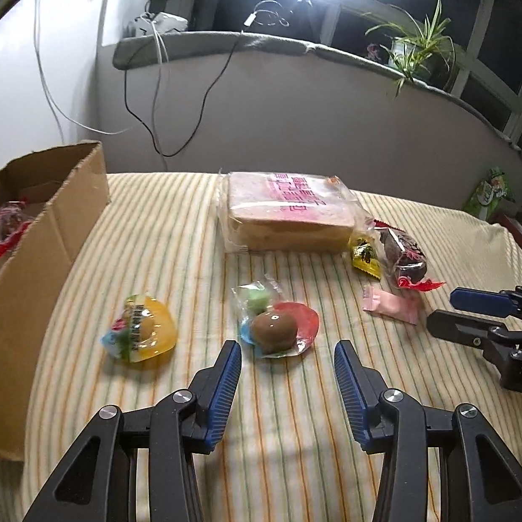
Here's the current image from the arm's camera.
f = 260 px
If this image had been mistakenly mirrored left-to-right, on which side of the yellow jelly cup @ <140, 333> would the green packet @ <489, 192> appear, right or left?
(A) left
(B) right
A
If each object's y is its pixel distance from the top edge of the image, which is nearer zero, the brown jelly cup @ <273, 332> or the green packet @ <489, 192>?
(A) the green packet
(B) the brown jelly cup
A
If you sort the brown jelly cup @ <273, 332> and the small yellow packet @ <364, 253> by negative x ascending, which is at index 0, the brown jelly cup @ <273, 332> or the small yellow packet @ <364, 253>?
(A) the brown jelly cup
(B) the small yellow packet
B
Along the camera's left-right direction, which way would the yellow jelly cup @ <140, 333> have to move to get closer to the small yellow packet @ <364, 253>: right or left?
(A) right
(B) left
A
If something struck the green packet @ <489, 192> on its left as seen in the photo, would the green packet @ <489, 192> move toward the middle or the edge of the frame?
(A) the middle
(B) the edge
B
